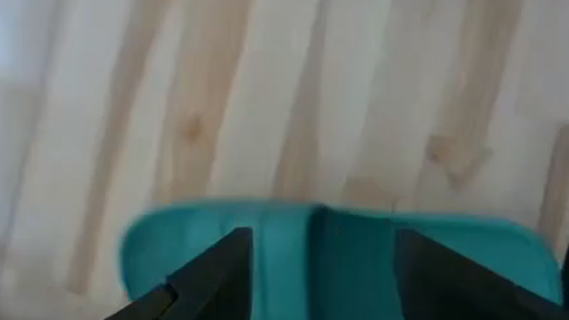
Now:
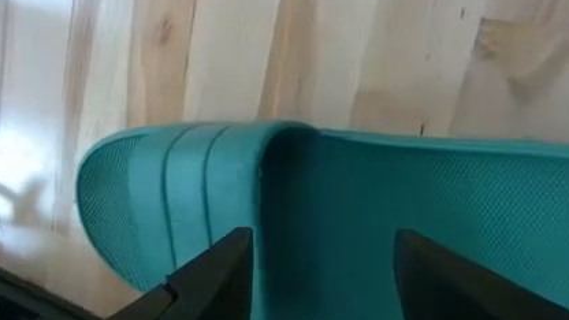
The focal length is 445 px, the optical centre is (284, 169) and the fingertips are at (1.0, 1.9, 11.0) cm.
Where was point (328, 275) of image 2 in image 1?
[340, 309]
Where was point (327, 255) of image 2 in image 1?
[339, 295]
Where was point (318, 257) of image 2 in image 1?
[332, 298]
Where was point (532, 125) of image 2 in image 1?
[462, 204]
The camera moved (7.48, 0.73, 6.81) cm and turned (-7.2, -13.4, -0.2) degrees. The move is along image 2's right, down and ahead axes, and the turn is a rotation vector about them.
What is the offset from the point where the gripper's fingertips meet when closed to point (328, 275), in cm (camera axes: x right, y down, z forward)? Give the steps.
In image 1: (340, 309)
Lens distortion: small
With the camera's turn undone = (340, 309) rotated by (7.2, 13.4, 0.2) degrees = (447, 256)
Disparity in x = 447 − 328 = 119 px
Pixels from centre = 447 − 284 = 163 px
Depth = (focal length × move right − pixels from centre × move ahead) ÷ disparity = (445 × 7.48 − 163 × 6.81) ÷ 119 = (3328.6 − 1110.03) ÷ 119 = 2218.57 ÷ 119 = 18.6 cm
Right of the camera = (x − centre x) × depth ÷ focal length = (328 − 284) × 18.6 ÷ 445 = 1.8 cm
Down from the camera = (y − centre y) × depth ÷ focal length = (275 − 169) × 18.6 ÷ 445 = 4.4 cm
Offset = (right, down, depth) − fingertips = (1.8, 4.4, 18.6) − (1.0, 1.9, 11.0) = (0.8, 2.5, 7.6) cm
Would closing now pinch that exact spot? no
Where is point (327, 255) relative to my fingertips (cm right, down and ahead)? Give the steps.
In image 1: (339, 295)
Lens distortion: small
With the camera's turn undone = (339, 295) rotated by (7.2, 13.4, 0.2) degrees = (446, 242)
Disparity in x = 446 − 327 = 119 px
Pixels from centre = 446 − 284 = 162 px
Depth = (focal length × move right − pixels from centre × move ahead) ÷ disparity = (445 × 7.48 − 162 × 6.81) ÷ 119 = (3328.6 − 1103.22) ÷ 119 = 2225.38 ÷ 119 = 18.7 cm
Right of the camera = (x − centre x) × depth ÷ focal length = (327 − 284) × 18.7 ÷ 445 = 1.8 cm
Down from the camera = (y − centre y) × depth ÷ focal length = (255 − 169) × 18.7 ÷ 445 = 3.6 cm
Offset = (right, down, depth) − fingertips = (1.8, 3.6, 18.7) − (1.0, 1.9, 11.0) = (0.8, 1.7, 7.7) cm
Would closing now pinch that exact spot? no
